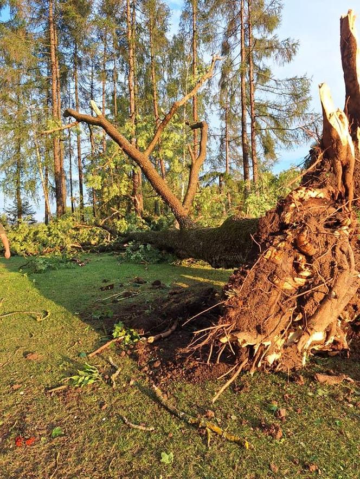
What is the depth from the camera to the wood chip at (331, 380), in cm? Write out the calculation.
Edge pixels: (314, 378), (353, 380)
True size across the view ≈ 30.0 cm
Size in the image = sqrt((353 - 314)^2 + (380 - 378)^2) = 39 px
Focal length ≈ 320 px
Depth = focal length * true size / size in the image = 320 * 30.0 / 39 = 246.2 cm
